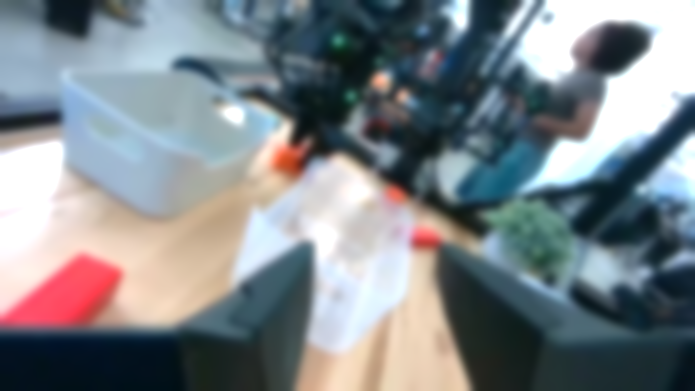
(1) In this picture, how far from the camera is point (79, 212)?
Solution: Somewhere near 0.289 meters.
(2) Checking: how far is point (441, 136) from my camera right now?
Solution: Point (441, 136) sits about 0.728 meters away.
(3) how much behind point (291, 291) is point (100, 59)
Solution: The gap is 2.329 meters.
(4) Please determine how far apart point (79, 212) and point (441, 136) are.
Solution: 0.620 meters
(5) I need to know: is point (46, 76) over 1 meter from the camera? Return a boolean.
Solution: True
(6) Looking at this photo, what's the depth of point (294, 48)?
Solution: Its depth is about 0.462 meters.
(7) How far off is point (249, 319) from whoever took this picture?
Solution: 0.061 meters, roughly.
